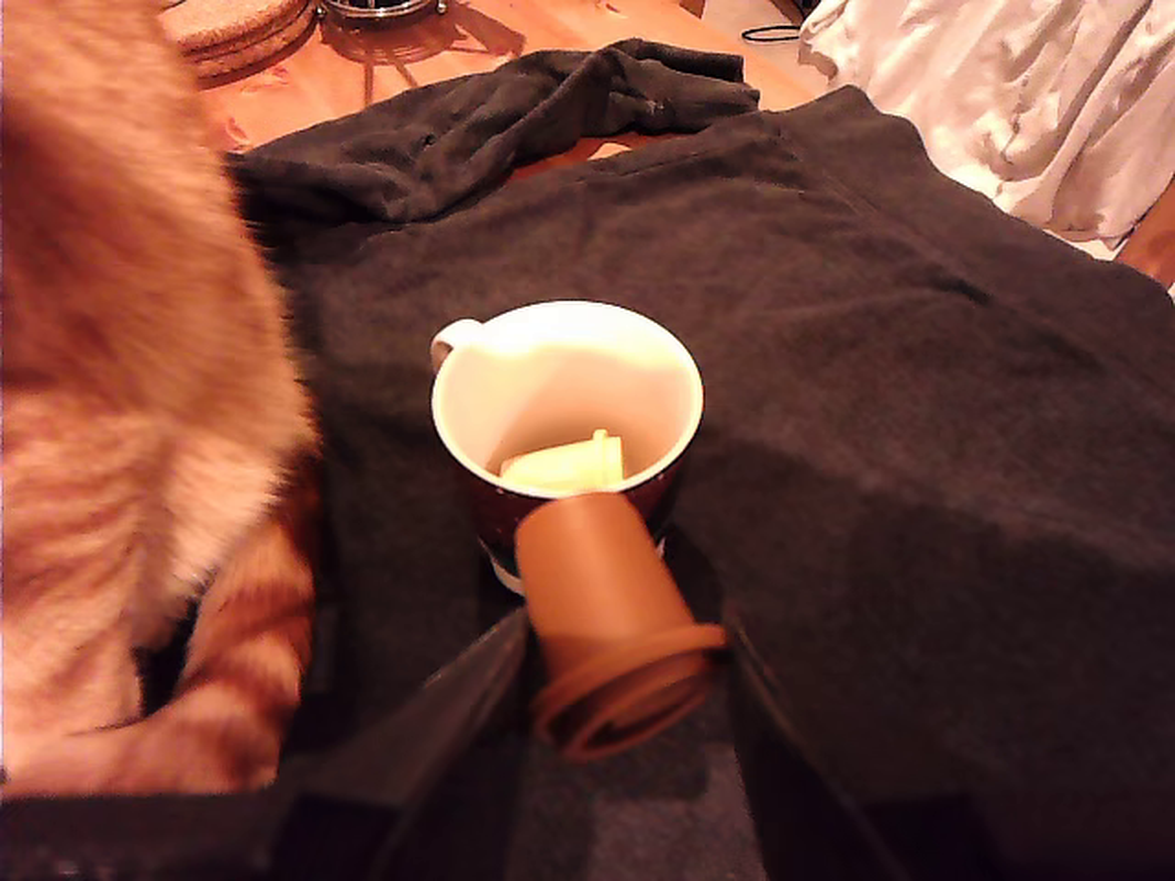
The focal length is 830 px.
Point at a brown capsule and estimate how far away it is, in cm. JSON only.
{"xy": [603, 597], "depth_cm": 11.9}
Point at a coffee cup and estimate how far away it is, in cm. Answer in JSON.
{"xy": [568, 393], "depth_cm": 29.3}
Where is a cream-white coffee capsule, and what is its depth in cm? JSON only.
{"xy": [568, 463], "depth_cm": 27.1}
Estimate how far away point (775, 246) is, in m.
0.413
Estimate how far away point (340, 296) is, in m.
0.389
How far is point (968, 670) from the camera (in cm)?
27.5
